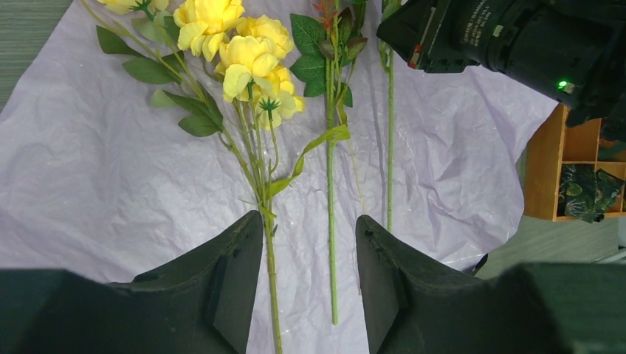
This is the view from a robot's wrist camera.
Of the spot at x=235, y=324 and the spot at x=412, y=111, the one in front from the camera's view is the spot at x=235, y=324.
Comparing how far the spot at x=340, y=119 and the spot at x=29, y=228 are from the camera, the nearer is the spot at x=29, y=228.
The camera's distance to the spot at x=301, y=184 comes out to 14.2 inches.
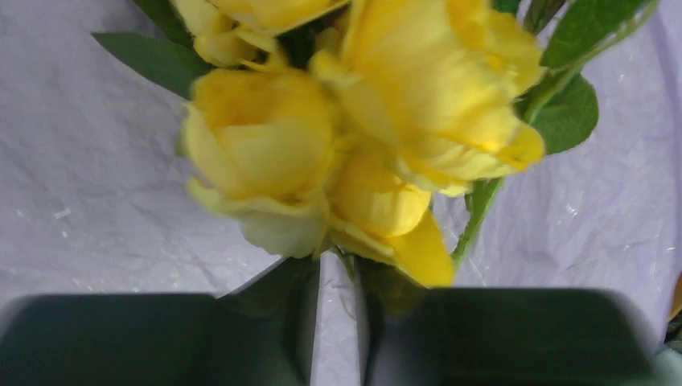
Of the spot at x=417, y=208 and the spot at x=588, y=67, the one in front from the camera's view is the spot at x=417, y=208.
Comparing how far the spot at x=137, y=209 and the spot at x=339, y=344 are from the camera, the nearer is the spot at x=137, y=209.
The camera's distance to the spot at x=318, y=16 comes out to 3.4 inches.
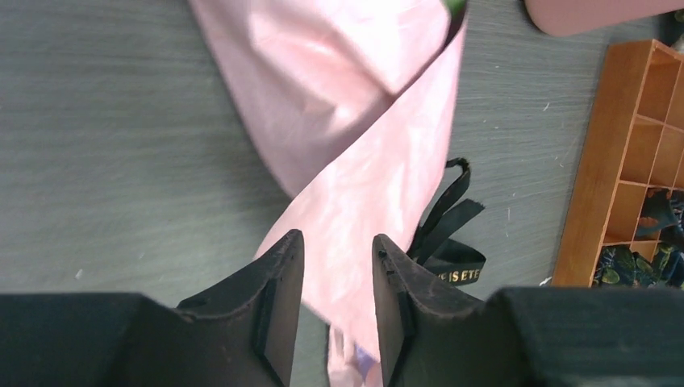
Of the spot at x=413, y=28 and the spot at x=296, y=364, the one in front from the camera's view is the spot at x=413, y=28.
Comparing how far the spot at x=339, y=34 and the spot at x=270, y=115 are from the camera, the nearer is the spot at x=339, y=34.
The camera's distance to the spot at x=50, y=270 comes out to 8.6 inches.
